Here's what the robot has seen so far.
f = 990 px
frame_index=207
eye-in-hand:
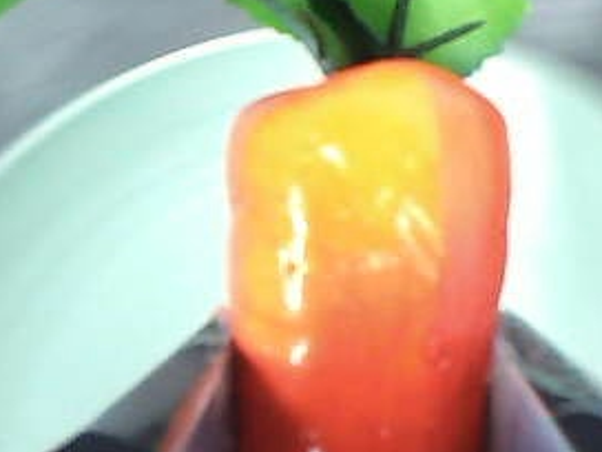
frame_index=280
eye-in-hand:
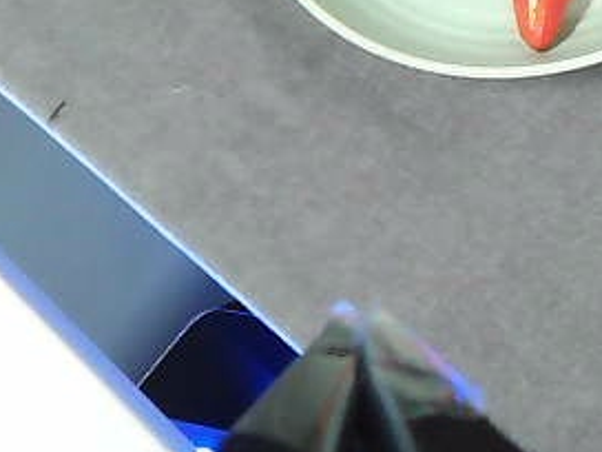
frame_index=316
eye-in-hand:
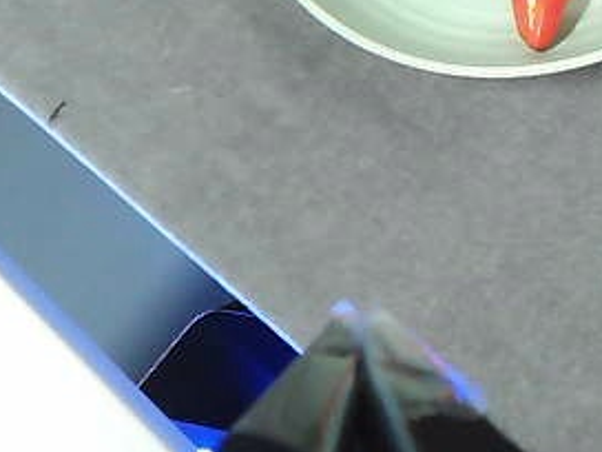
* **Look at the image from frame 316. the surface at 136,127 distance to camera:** 37.2 centimeters.
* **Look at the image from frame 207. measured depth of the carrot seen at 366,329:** 10.9 centimeters.
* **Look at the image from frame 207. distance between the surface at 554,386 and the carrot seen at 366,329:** 2.2 centimeters.
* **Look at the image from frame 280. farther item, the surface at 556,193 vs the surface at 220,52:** The surface at 220,52.
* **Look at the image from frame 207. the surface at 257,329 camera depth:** 11.5 centimeters.
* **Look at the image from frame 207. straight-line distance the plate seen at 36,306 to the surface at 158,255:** 3.1 centimeters.
